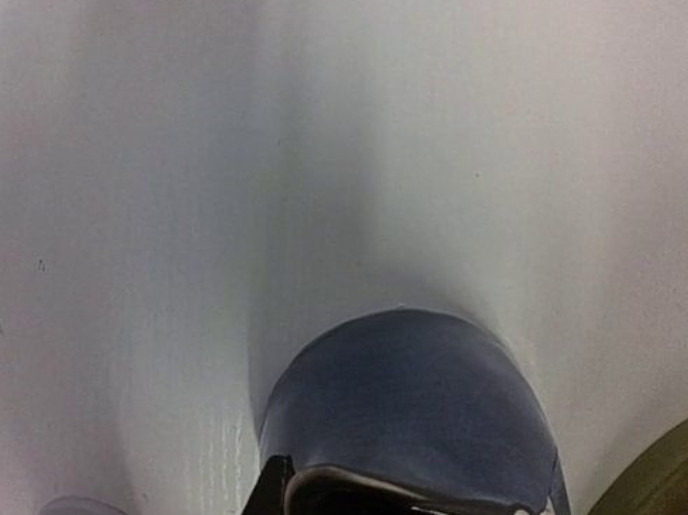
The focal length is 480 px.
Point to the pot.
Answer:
(407, 398)

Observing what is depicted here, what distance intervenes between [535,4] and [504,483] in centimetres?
16.5

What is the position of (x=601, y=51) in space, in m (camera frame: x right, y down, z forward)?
(0.103, -0.080, 0.159)

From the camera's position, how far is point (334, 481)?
7.1 cm

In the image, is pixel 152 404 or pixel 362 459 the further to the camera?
pixel 152 404

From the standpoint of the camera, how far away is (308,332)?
0.519 feet

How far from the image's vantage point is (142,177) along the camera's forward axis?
15.5 cm

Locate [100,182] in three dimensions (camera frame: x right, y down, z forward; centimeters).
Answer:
(-8.6, -2.6, 15.4)

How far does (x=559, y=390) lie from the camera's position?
162 mm

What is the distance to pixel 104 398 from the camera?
15.7 cm

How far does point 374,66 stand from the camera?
15.6 cm

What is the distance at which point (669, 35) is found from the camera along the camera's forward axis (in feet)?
0.526

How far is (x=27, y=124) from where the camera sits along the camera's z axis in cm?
15.2

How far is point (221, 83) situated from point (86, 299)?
0.091 metres

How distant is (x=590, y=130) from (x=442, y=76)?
0.198ft

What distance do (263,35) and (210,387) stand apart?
124 millimetres

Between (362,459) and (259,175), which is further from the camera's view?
(259,175)
